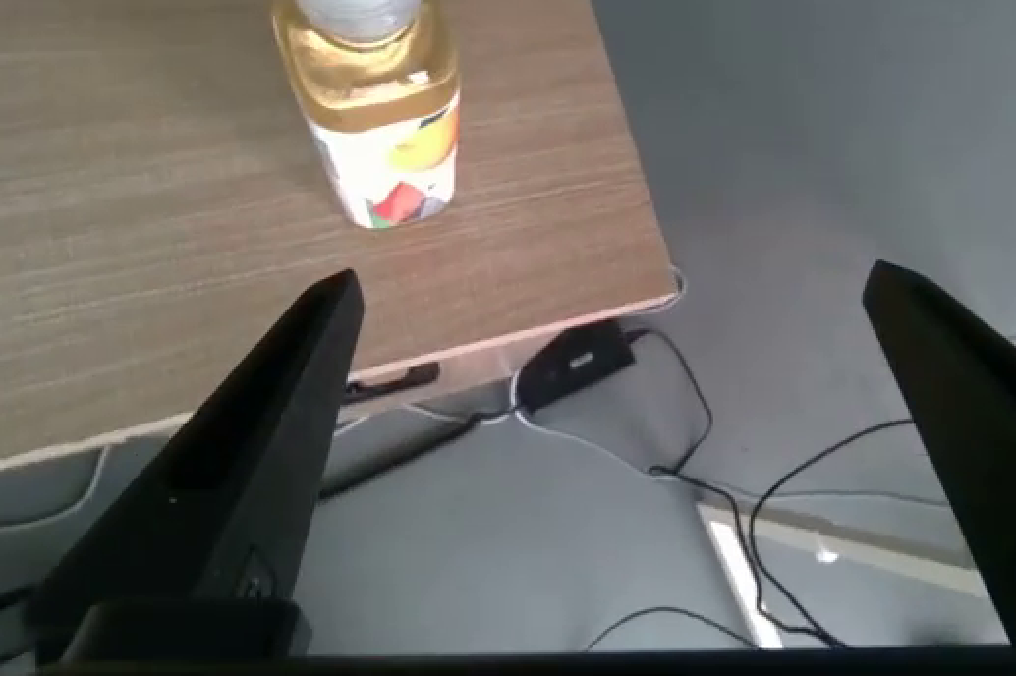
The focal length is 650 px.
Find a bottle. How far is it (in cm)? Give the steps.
Pixel: (368, 50)
Endpoints: (304, 110), (457, 59)
Size in the image = sqrt((457 - 304)**2 + (110 - 59)**2) = 161 px
True size ~ 5.9 cm
Depth = focal length * true size / size in the image = 650 * 5.9 / 161 = 23.8 cm
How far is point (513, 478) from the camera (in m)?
1.058
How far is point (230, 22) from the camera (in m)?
0.364
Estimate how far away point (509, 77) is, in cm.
39.0
